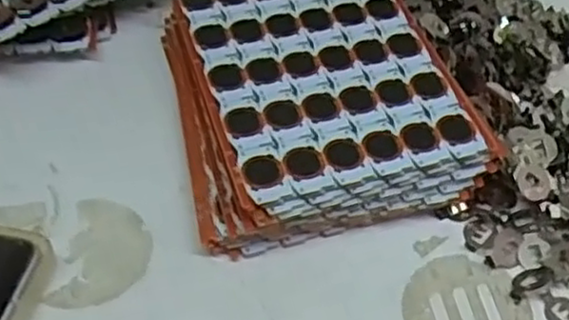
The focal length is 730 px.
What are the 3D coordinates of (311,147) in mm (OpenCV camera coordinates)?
(12, -6, 320)

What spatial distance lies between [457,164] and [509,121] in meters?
0.05

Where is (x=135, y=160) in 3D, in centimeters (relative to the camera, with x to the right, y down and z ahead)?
(-7.0, 0.0, 35.3)

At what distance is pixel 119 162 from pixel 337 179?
0.360ft

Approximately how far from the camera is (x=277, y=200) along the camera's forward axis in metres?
0.30

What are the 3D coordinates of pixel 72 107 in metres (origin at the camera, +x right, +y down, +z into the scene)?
(-0.106, -0.026, 0.377)

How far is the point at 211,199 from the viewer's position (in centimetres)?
32.1

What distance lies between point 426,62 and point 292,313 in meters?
0.14

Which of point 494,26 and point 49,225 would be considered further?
point 494,26

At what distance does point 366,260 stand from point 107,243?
113 mm

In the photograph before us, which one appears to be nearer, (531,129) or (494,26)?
(531,129)

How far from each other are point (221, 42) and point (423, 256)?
144 mm

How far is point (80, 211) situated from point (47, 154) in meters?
0.04

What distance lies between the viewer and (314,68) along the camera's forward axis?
35.5 centimetres

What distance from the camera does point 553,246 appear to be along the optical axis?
0.32 meters

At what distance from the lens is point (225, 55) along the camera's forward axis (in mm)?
358

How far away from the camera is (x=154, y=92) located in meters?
0.38

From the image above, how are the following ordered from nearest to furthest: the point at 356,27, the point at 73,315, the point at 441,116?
the point at 73,315, the point at 441,116, the point at 356,27

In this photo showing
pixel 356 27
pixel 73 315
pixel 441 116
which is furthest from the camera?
pixel 356 27

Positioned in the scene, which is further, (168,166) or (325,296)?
(168,166)

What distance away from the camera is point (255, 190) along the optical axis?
11.93 inches

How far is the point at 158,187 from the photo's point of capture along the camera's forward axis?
343mm

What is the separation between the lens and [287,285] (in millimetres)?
309
